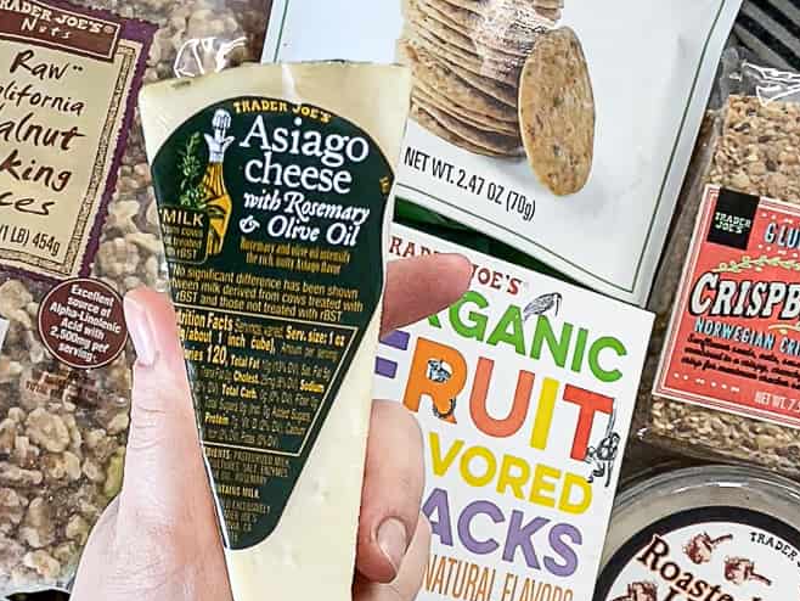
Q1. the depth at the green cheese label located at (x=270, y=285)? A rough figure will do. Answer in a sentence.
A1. The green cheese label located at (x=270, y=285) appears at a camera distance of 16 in.

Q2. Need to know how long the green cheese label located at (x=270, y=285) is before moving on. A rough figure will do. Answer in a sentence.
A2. The longest side of the green cheese label located at (x=270, y=285) is approximately 4 in.

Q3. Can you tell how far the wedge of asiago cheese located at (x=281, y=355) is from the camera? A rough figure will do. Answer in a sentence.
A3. In camera coordinates, the wedge of asiago cheese located at (x=281, y=355) has a depth of 16 in.

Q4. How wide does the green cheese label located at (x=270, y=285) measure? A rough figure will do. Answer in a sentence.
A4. In reality, the green cheese label located at (x=270, y=285) is 2 in wide.

